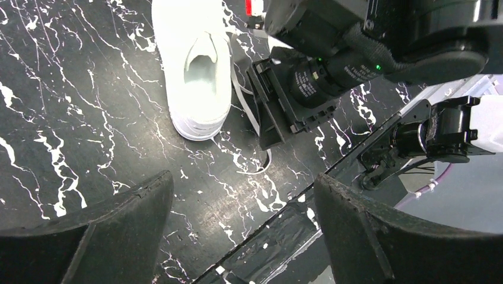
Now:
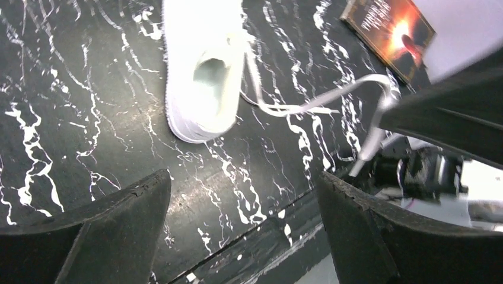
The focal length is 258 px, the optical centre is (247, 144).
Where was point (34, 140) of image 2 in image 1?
[60, 160]
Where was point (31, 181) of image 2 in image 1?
[63, 196]
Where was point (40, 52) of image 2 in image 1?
[54, 83]
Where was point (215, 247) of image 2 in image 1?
[238, 238]
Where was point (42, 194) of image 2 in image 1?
[74, 207]
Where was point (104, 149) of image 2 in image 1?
[120, 159]
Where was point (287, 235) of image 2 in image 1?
[312, 219]
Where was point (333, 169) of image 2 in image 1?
[349, 146]
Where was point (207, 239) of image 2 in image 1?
[230, 231]
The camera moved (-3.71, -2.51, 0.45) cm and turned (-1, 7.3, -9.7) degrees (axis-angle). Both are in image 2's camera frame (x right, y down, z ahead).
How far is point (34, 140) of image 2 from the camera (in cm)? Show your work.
Match in image 1: (60, 160)
Lens distortion: small
Corrected for the turn = (60, 160) rotated by (1, -7.3, 9.7) degrees = (5, 119)
Disparity in x = 5 - 34 = -29 px
Pixels from centre = 5 - 247 = -242 px
Depth = (focal length · move right - pixels from centre · move ahead) / disparity = (258 · (-3.71) - (-242) · 0.45) / (-29) = (-957.18 - (-108.9)) / (-29) = -848.28 / (-29) = 29.3 cm
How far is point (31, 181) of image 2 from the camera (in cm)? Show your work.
Match in image 1: (63, 196)
Lens distortion: small
Corrected for the turn = (63, 196) rotated by (1, -7.3, 9.7) degrees = (2, 159)
Disparity in x = 2 - 31 = -29 px
Pixels from centre = 2 - 247 = -245 px
Depth = (focal length · move right - pixels from centre · move ahead) / disparity = (258 · (-3.71) - (-245) · 0.45) / (-29) = (-957.18 - (-110.25)) / (-29) = -846.93 / (-29) = 29.2 cm
